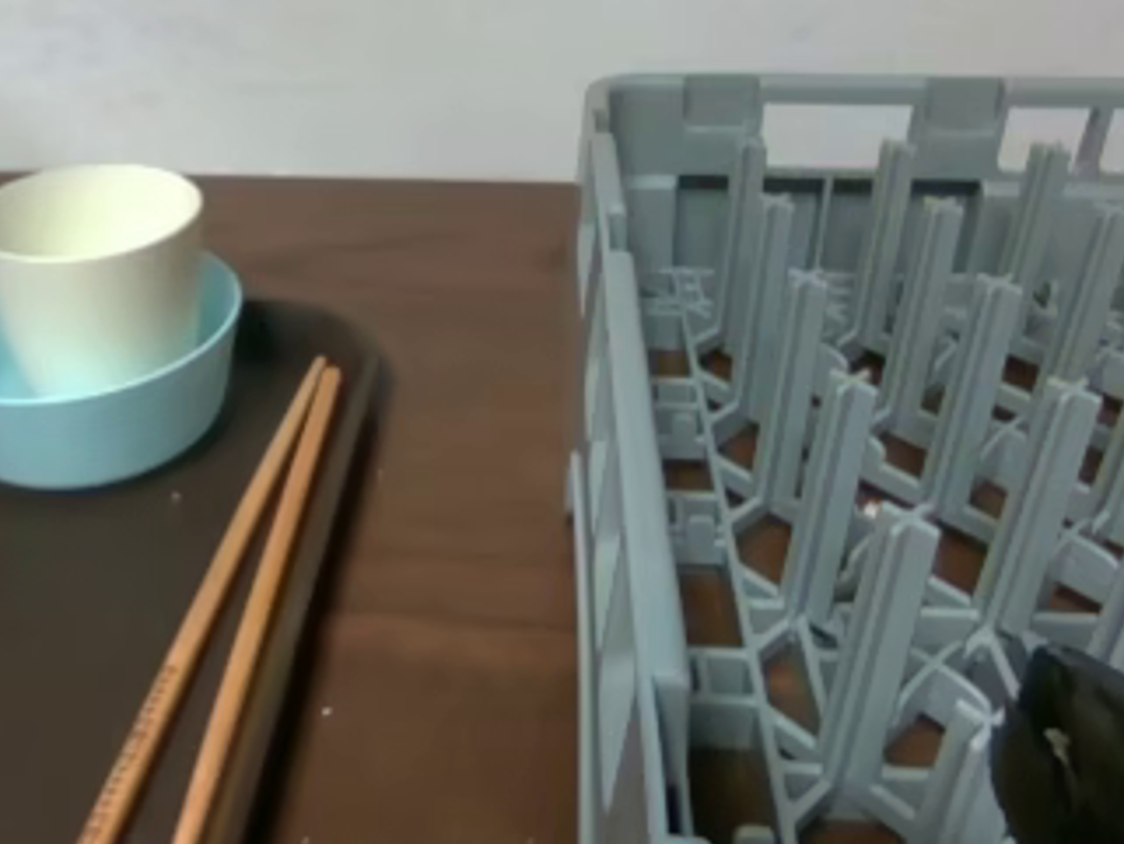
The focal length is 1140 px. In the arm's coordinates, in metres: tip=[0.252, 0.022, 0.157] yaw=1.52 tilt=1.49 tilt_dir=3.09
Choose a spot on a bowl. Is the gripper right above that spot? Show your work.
Bowl: at (40, 443)
Spot straight below the gripper: below the picture
Error right in the picture ≈ -0.130 m
Error up in the picture ≈ 0.236 m
Picture right, in the arm's axes = (cos(yaw), sin(yaw)) = (cos(1.52), sin(1.52)) = (0.051, 0.999)
Picture up, in the arm's axes = (-sin(yaw), cos(yaw)) = (-0.999, 0.051)
Move = error right × picture right + error up × picture up = -0.130 × (0.051, 0.999) + 0.236 × (-0.999, 0.051) = (-0.242, -0.118) m
New position = tip + move = (0.252, 0.022) + (-0.242, -0.118) = (0.010, -0.096) m
Length of the move = √((-0.242)² + (-0.118)²) = 0.269 m
Lined up (within 0.02 m)? 0.269 ≥ 0.02, so no
